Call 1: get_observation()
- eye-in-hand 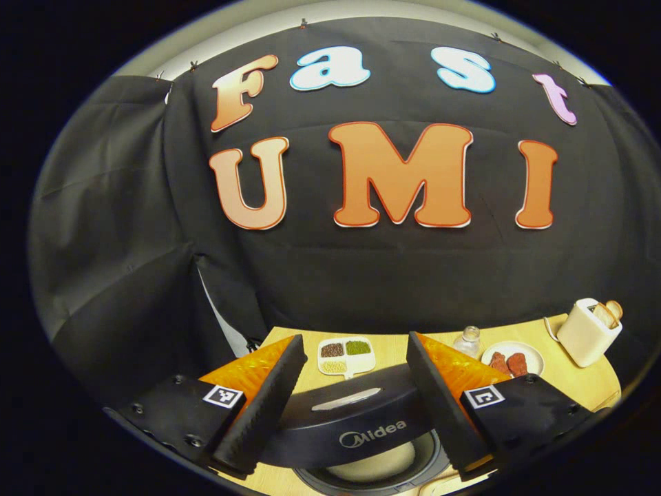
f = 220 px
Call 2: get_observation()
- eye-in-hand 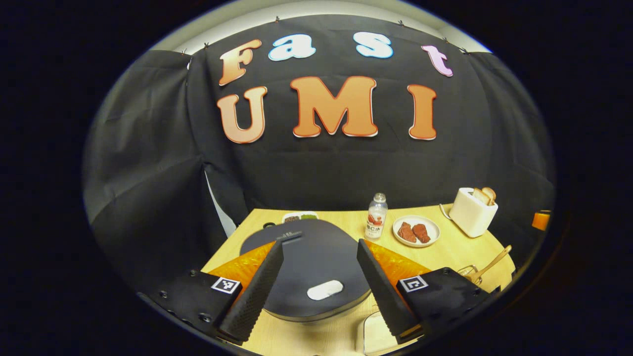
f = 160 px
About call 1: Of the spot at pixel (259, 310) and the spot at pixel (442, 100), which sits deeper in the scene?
the spot at pixel (259, 310)
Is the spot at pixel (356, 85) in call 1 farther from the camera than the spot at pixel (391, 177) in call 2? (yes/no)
no
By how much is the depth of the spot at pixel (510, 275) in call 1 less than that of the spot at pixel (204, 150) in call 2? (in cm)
28.0 centimeters
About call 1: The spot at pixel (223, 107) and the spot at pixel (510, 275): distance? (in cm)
113.6 centimeters
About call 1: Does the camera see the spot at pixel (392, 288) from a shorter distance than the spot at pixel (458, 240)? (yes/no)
no
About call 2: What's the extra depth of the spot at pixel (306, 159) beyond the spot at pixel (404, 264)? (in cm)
61.7 centimeters
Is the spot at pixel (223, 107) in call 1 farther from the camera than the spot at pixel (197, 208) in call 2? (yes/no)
no
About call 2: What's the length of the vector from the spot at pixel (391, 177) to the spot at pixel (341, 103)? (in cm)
43.3 centimeters
